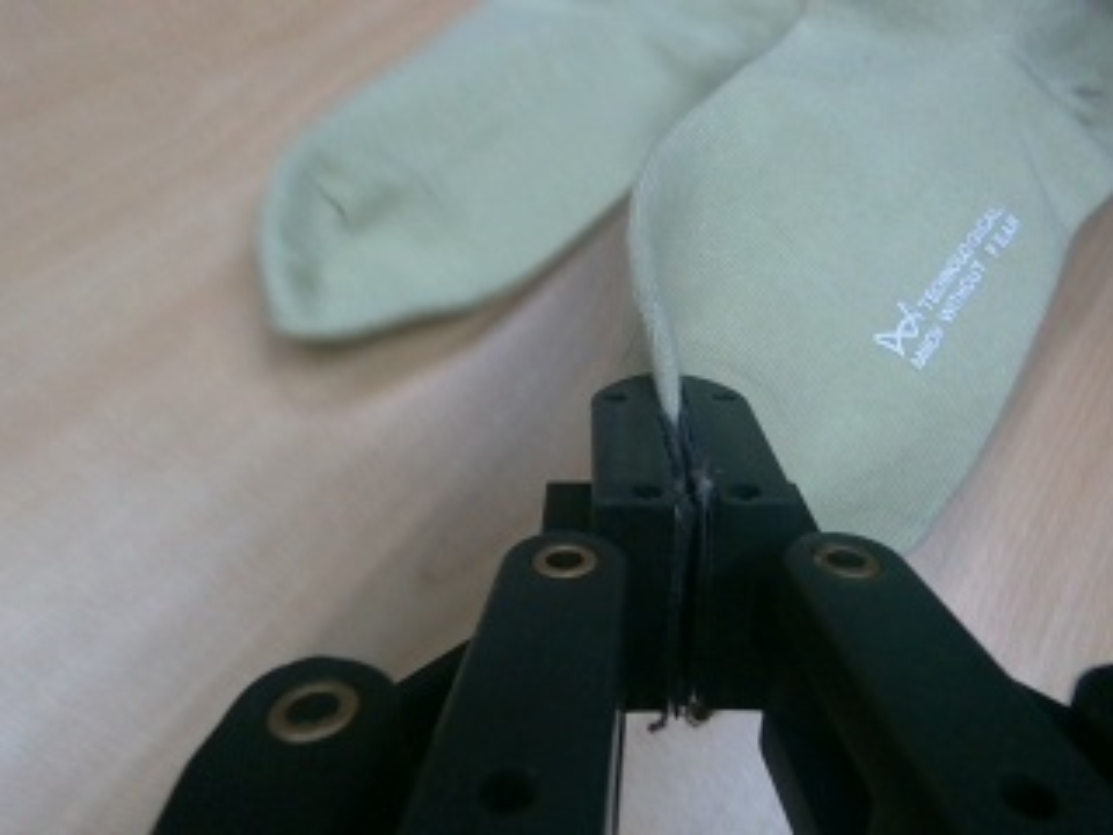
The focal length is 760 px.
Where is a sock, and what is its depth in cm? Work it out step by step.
Position in the image: (864, 196)
Opposite edges: (698, 110), (1044, 303)
Span in the image = √((1044 - 698)² + (303 - 110)²) = 396 px
Actual span ≈ 7.8 cm
Depth = focal length · actual span / span in the image = 760 · 7.8 / 396 = 15.0 cm
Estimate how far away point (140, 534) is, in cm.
14.2
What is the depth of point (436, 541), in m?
0.151
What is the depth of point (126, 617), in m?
0.135
